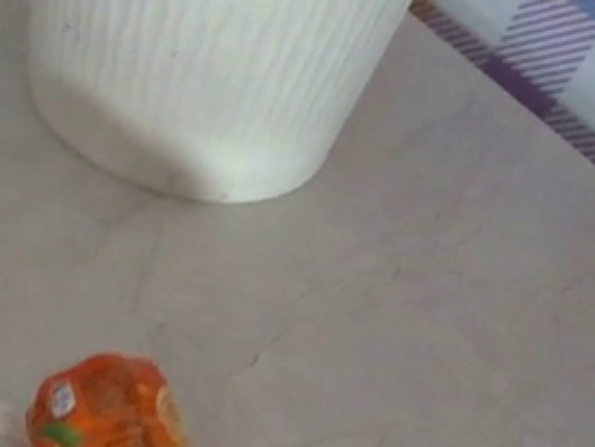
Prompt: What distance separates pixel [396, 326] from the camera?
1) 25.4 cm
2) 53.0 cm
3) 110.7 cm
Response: 2)

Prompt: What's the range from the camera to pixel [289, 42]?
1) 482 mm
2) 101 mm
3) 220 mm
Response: 1)

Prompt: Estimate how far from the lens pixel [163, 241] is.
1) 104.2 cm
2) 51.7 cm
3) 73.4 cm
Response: 2)

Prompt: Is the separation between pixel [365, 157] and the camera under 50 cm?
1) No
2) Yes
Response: 1)

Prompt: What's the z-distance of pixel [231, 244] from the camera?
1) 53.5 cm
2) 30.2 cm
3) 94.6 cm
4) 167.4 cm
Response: 1)

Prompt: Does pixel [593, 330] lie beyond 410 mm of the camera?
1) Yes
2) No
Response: 1)

